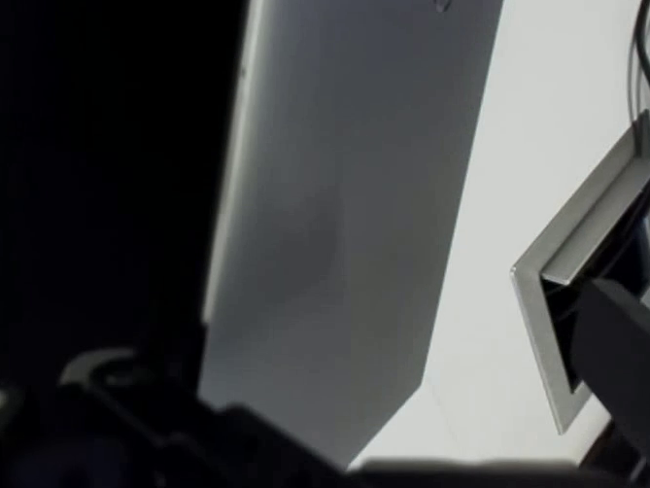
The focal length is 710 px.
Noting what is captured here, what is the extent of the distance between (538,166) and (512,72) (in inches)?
2.49

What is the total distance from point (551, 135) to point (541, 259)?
0.073 m

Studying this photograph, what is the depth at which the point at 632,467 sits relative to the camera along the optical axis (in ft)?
1.746

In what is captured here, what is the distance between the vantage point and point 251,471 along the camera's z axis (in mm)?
87

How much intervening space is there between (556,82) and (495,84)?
57 mm

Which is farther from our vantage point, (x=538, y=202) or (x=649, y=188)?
(x=649, y=188)

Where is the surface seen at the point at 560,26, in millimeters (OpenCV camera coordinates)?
(124, -116, 394)

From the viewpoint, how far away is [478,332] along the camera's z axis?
0.410 meters

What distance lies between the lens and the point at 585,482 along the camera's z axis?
0.325 feet

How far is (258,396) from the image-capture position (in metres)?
0.164

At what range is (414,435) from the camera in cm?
39.0

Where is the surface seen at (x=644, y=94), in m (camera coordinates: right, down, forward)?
(0.203, -0.096, 0.482)

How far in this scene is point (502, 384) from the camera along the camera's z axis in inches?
17.40

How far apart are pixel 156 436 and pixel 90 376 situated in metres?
0.022

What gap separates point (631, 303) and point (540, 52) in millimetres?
268

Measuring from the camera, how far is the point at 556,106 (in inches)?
16.14

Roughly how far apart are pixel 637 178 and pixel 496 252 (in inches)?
5.32

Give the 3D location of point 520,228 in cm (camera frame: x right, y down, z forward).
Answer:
(10.8, -0.9, 41.5)

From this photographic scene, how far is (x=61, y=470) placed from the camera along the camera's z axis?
10.9 centimetres
